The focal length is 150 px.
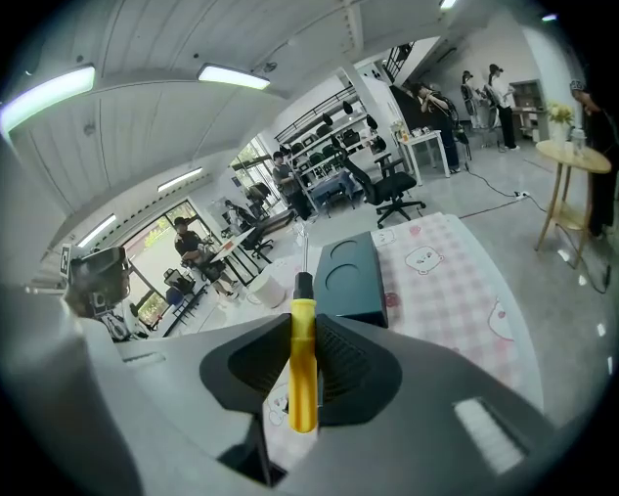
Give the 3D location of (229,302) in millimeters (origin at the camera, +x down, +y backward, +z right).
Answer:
(1051, -2511, -1512)

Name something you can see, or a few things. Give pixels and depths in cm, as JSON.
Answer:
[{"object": "yellow-handled screwdriver", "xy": [301, 365], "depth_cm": 9.4}, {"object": "green lid", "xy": [349, 282], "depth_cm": 29.2}]

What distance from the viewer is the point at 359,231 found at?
1.970 m

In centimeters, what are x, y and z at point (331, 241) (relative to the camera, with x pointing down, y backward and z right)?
(-10.1, -218.2, 32.0)

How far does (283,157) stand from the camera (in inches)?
106.10

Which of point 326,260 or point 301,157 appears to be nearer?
point 326,260

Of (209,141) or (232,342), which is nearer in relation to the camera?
(232,342)

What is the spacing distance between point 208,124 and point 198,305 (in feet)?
13.463

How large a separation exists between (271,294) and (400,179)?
1.788 metres

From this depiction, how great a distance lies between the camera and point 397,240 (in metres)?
0.394

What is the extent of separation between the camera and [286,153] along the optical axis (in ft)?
9.195

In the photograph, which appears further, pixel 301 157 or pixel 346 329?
pixel 301 157

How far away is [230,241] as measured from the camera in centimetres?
211.7

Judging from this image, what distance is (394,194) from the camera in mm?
1377

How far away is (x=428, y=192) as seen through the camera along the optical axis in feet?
5.658

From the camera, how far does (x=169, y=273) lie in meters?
3.086

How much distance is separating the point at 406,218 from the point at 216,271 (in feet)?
9.547

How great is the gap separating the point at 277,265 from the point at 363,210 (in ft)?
6.890
